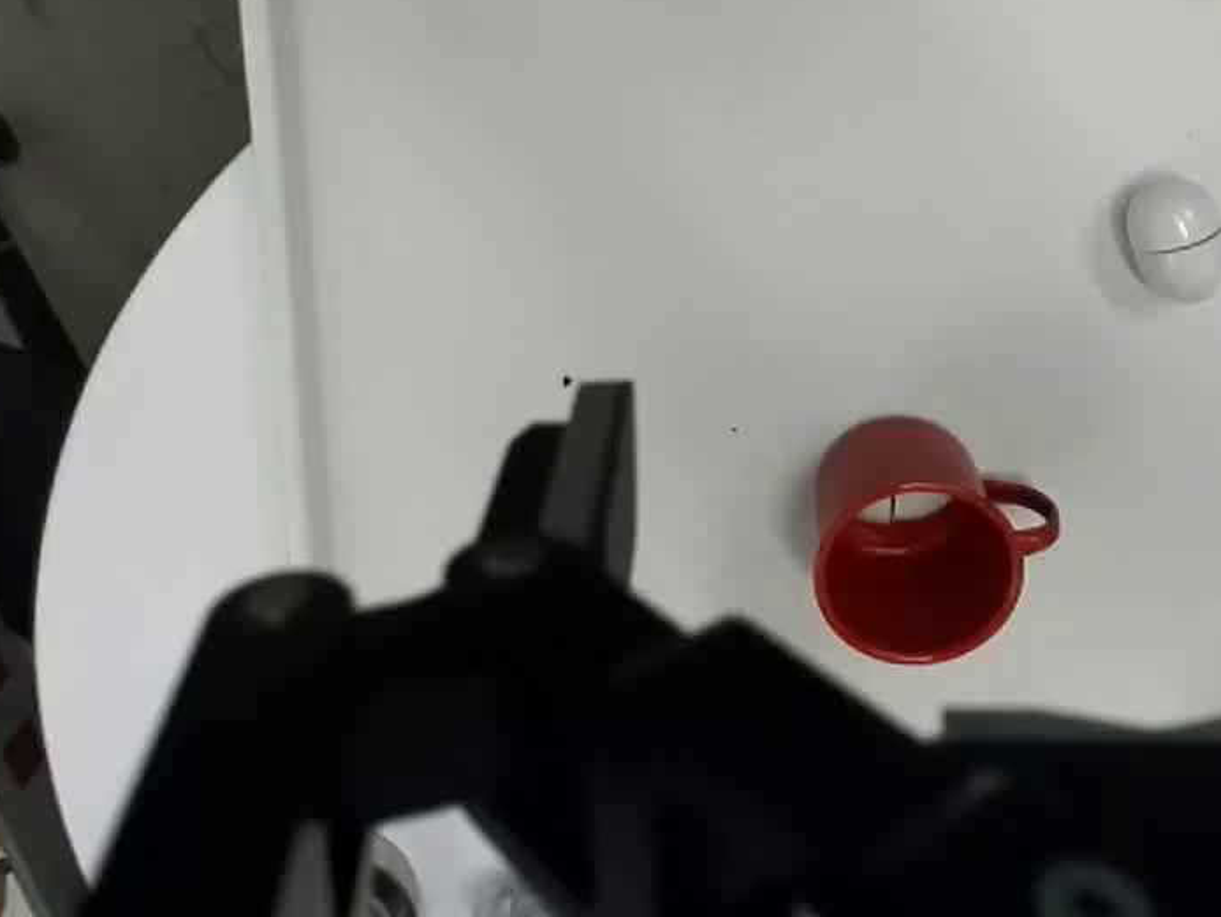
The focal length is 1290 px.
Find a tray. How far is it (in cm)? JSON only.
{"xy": [991, 418], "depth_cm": 62.9}
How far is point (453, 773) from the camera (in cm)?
11.4
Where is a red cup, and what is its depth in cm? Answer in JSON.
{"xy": [905, 462], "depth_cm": 60.2}
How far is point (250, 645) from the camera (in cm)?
10.2
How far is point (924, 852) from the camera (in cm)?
7.7
